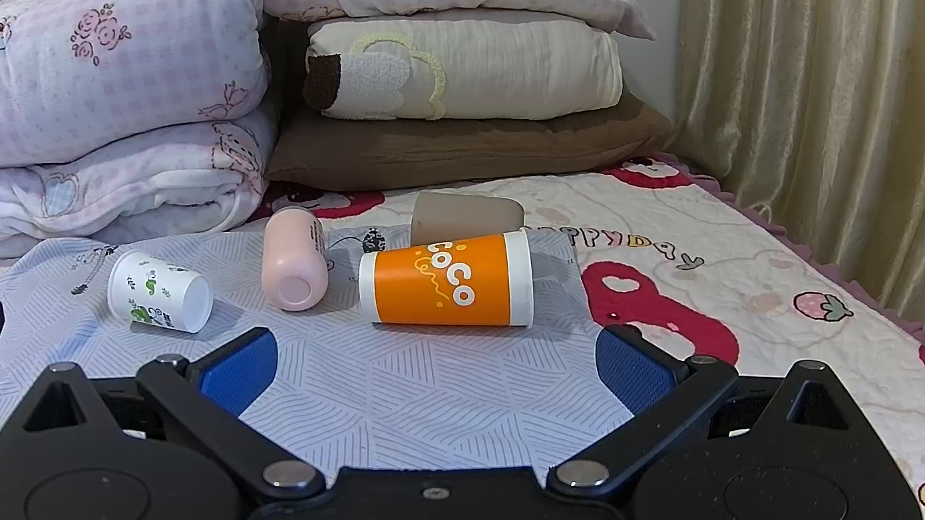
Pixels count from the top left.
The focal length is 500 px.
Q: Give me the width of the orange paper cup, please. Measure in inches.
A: My estimate is 2.6 inches.
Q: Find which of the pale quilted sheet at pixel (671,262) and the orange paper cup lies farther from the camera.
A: The pale quilted sheet is more distant.
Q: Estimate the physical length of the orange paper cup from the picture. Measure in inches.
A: Somewhere around 5.3 inches.
